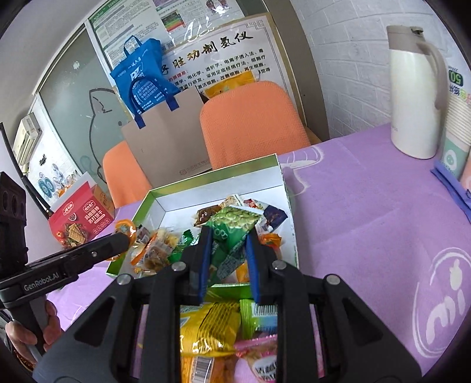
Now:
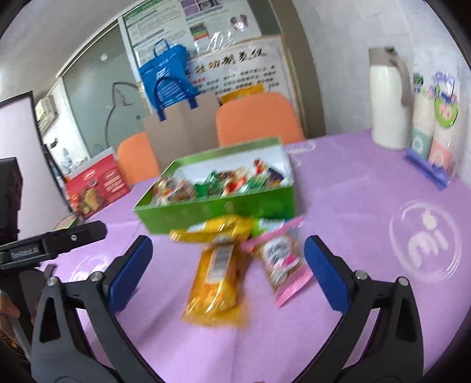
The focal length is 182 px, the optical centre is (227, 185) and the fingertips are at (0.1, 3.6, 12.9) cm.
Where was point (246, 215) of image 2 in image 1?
[235, 300]
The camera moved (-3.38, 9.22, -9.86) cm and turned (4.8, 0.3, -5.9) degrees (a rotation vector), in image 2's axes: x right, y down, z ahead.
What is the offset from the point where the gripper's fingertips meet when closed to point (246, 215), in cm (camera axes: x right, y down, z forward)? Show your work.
Match in image 1: (235, 300)
Lens distortion: too large to triangulate
Depth by eye ≈ 26.0 cm
Right of the camera = (x − centre x) × depth / focal length = (246 − 227) × 26.0 / 182 = 2.7 cm
Down from the camera = (y − centre y) × depth / focal length = (215 − 185) × 26.0 / 182 = 4.3 cm
From the fingertips = (right, down, depth) − fingertips = (2.7, 4.3, 26.0) − (0.1, 3.6, 12.9) = (2.6, 0.7, 13.1) cm
Is that point where the fingertips would close? no
